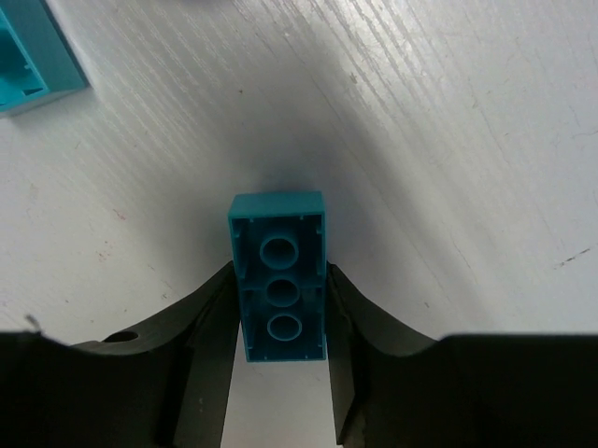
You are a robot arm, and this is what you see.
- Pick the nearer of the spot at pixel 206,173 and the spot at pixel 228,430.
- The spot at pixel 206,173
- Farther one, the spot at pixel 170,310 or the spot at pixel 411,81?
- The spot at pixel 411,81
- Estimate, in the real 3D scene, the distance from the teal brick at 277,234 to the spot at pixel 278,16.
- 2.7 inches
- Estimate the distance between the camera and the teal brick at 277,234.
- 4.8 inches
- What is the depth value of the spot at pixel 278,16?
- 4.5 inches
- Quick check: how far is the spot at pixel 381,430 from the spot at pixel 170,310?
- 2.3 inches
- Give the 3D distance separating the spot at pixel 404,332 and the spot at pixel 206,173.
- 3.6 inches
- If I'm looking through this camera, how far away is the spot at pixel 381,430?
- 2.4 inches
